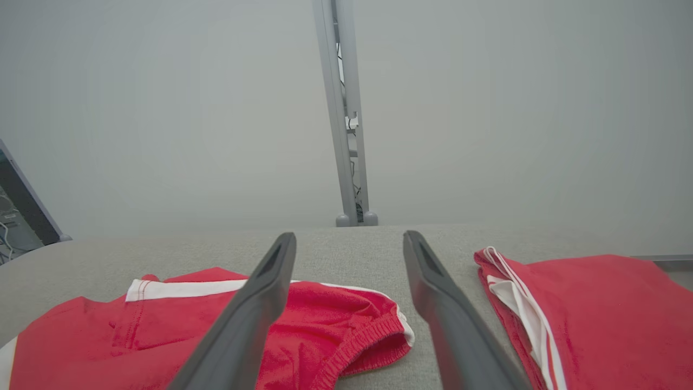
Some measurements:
The additional distance from the camera to the spot at x=209, y=88, beyond the spot at x=255, y=239, is 18.9 cm.
The depth gap between the garment at x=135, y=335 and the farther spot at x=612, y=96 is 28.7 cm.
The range from the camera to the spot at x=307, y=312 is 24.0 cm.
From the viewpoint of this photo, the spot at x=197, y=105 is 63.3 cm away.
By my estimate, the spot at x=130, y=283 is 34.0 cm from the camera.
The spot at x=230, y=195 lies at roughly 73.6 cm from the camera.
